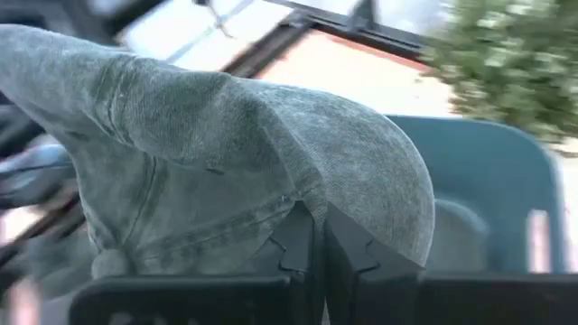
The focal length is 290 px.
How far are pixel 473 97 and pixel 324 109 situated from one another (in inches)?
8.44

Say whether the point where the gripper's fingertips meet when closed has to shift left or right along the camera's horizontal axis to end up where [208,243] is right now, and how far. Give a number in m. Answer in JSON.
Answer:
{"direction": "left", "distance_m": 0.049}

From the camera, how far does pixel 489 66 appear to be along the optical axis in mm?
242

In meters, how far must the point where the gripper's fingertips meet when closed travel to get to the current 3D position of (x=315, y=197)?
0.01

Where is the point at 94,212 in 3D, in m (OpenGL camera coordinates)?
(-0.107, -0.027, -0.160)

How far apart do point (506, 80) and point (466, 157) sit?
0.08 metres

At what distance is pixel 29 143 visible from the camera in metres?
0.69

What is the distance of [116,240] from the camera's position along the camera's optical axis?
0.16m

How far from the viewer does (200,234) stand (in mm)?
143

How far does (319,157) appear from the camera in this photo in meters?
0.10

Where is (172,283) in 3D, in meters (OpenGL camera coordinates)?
(-0.014, -0.014, -0.034)

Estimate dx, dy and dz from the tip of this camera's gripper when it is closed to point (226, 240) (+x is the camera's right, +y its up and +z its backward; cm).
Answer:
(-4.0, -1.8, -2.8)

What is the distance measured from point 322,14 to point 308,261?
66.3 cm

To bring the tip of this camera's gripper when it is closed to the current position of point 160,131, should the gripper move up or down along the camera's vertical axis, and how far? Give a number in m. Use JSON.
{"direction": "up", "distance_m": 0.032}

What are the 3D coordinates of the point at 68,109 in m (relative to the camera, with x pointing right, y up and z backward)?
(-0.103, 0.025, -0.135)

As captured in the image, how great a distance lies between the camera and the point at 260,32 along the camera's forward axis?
67.8 centimetres

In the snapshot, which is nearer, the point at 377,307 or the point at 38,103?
the point at 377,307

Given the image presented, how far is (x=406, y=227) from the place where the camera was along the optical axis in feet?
0.37

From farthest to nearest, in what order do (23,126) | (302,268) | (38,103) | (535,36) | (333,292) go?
(23,126), (535,36), (38,103), (333,292), (302,268)

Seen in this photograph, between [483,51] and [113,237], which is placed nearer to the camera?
[113,237]

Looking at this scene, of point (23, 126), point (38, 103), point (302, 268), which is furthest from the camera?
point (23, 126)

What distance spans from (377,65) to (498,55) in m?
0.29

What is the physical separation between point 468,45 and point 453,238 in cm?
19.7

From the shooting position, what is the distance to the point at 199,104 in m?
0.12

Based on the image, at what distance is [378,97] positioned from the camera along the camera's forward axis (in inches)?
18.41

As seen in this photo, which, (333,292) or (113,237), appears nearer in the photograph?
(333,292)
